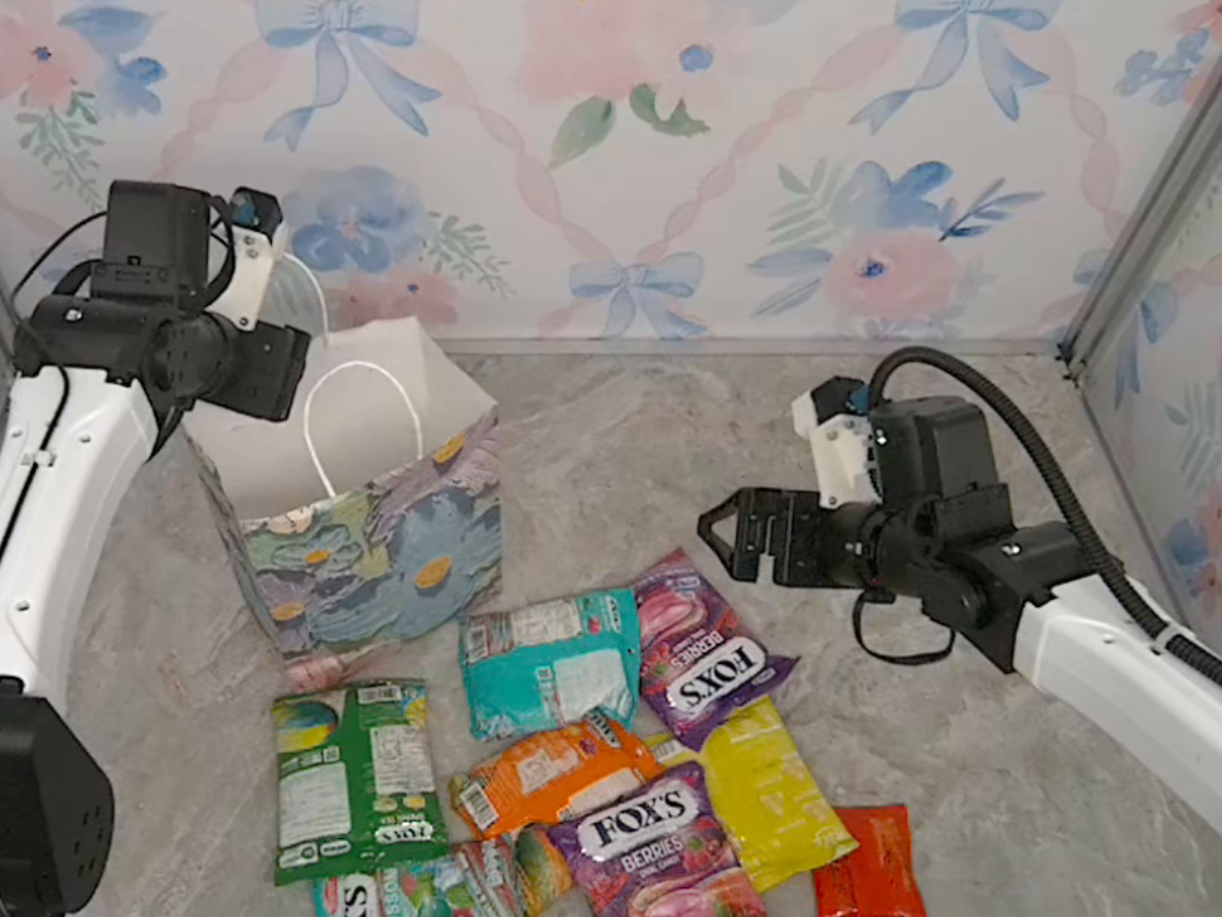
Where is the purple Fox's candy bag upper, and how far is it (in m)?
(702, 664), 0.957 m
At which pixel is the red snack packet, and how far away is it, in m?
(875, 887), 0.858 m
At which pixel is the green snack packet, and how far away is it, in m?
(356, 775), 0.886 m
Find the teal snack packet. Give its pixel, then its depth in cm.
(548, 666), 94.6 cm
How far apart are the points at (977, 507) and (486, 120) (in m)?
0.607
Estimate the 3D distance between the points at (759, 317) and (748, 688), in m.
0.471
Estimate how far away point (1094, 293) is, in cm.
120.5
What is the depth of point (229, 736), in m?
0.945
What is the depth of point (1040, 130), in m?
1.058
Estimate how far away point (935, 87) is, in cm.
103.3
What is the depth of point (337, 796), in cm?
87.8
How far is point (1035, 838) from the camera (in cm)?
89.4
